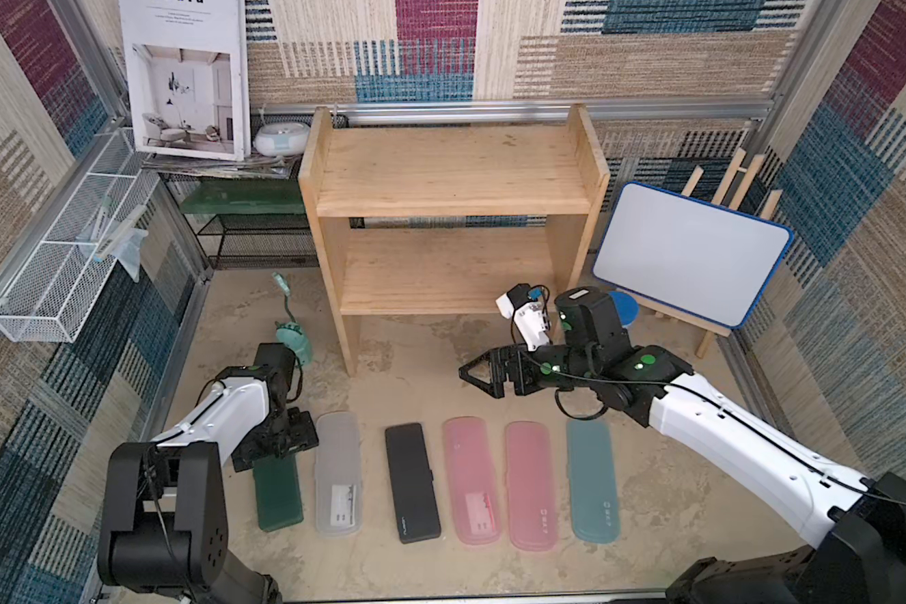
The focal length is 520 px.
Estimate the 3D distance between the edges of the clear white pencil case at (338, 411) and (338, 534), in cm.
22.1
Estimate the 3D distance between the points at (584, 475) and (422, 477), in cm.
28.1
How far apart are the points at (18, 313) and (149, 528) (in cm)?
40.1
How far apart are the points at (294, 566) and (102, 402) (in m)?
0.436
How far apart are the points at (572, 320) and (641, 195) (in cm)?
48.0
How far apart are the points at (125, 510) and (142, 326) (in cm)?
66.2
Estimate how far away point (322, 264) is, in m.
0.782
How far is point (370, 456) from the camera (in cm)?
92.7
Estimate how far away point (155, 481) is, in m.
0.497
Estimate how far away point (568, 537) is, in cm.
84.2
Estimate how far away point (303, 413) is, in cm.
88.5
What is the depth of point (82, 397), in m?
0.846
